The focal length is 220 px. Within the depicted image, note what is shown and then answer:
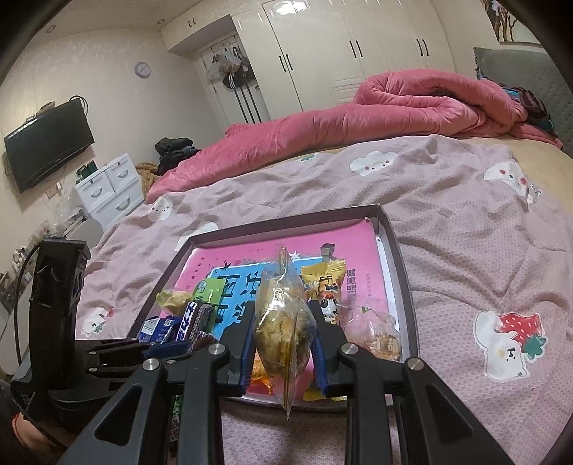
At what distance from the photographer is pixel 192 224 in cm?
42.2

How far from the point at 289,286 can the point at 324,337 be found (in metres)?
0.035

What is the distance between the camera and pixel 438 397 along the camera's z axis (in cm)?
4.6

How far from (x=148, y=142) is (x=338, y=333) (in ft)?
8.132

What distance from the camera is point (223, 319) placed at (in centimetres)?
22.8

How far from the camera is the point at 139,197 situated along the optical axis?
1.367 meters

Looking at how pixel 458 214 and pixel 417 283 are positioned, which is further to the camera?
pixel 458 214

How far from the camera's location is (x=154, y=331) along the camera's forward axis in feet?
0.684

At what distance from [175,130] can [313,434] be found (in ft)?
9.346

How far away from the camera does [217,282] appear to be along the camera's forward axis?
263 millimetres

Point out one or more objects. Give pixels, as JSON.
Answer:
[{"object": "clear pastry bag", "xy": [281, 318]}]

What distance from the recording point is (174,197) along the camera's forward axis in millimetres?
543

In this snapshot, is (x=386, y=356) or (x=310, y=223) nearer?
(x=386, y=356)

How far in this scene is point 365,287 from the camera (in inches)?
8.02

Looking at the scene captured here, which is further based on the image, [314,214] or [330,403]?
[314,214]

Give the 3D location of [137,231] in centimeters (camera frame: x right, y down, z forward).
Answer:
(-41.1, -5.3, 51.8)

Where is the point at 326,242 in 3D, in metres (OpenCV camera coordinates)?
(0.053, -0.010, 0.273)

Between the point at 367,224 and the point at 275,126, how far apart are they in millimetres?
603
